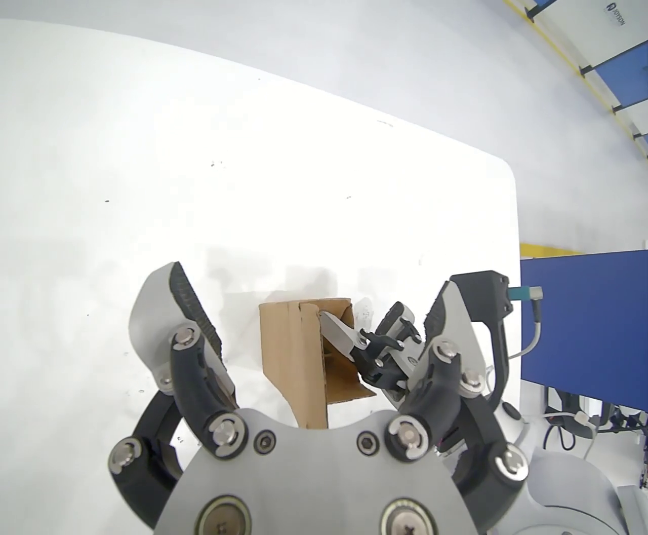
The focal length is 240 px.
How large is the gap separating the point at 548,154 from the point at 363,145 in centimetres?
273.4

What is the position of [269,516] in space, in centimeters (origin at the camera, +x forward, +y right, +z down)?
(4.6, -0.9, 4.9)

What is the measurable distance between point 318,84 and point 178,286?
1326 mm

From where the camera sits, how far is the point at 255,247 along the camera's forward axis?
28.7 centimetres

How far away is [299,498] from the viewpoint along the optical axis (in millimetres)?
48

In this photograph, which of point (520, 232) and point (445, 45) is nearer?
point (445, 45)

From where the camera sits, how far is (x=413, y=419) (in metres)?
0.062

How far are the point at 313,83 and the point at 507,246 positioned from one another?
1083 millimetres

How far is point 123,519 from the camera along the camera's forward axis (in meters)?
0.217

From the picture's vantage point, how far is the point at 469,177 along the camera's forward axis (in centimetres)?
44.8

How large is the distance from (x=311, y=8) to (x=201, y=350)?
1625mm

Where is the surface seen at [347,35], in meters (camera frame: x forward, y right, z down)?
(1.151, 0.158, -1.200)

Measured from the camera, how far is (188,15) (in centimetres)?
85.3

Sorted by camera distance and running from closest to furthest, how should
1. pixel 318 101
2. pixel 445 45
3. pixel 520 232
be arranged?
pixel 318 101 → pixel 445 45 → pixel 520 232

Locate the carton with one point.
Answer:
(287, 354)

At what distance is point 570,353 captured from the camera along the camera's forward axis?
101.1 centimetres

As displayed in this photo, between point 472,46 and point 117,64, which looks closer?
point 117,64

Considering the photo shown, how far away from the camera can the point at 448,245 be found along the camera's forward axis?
0.420 meters
